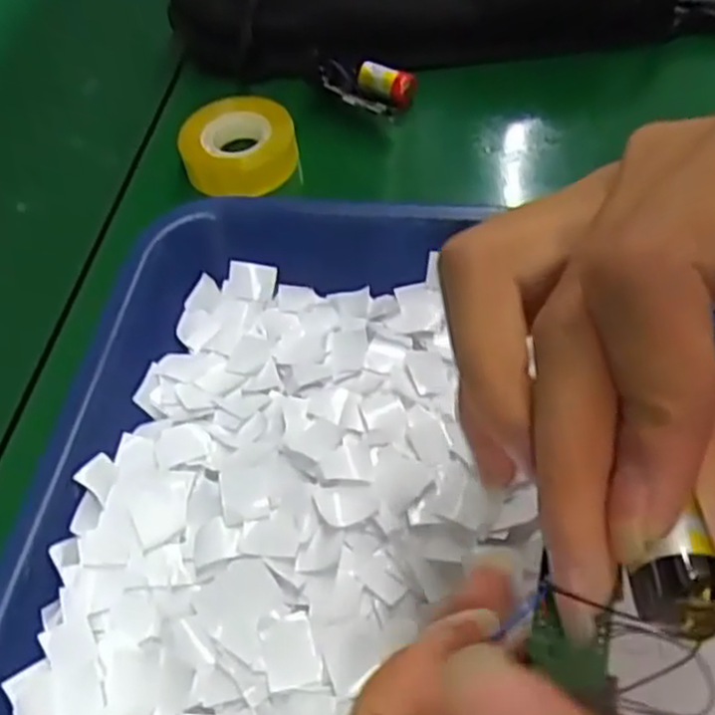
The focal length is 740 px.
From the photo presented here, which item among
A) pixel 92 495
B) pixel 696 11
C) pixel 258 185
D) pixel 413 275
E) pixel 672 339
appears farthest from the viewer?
pixel 696 11

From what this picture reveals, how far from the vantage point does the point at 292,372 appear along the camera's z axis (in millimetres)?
288

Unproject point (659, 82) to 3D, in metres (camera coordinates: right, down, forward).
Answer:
(0.175, -0.159, 0.430)

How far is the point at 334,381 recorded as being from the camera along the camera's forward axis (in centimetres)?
27.7

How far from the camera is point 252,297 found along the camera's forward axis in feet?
1.054

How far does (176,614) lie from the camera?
0.736ft

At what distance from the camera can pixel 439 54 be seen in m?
0.419

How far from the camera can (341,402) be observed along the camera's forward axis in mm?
262

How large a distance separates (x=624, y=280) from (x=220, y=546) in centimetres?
15.8

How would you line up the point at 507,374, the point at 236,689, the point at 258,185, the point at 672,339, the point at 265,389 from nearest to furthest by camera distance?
the point at 672,339 → the point at 507,374 → the point at 236,689 → the point at 265,389 → the point at 258,185

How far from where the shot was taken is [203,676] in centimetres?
21.9

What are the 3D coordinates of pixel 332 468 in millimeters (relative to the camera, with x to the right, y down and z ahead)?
(-8, 36, 241)

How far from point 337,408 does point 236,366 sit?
5.2 cm

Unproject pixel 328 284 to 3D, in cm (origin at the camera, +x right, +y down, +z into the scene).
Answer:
(-1.3, -3.2, 32.2)

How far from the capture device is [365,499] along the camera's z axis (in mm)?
236

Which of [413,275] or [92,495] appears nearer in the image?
[92,495]

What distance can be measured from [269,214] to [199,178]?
0.072 meters

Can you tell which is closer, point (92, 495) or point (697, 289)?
point (697, 289)

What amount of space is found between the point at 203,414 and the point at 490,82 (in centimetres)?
27.6

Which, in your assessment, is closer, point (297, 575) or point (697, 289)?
point (697, 289)

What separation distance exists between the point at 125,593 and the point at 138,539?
0.017 meters

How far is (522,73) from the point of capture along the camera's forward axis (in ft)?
1.410

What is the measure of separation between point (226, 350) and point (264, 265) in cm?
4.4
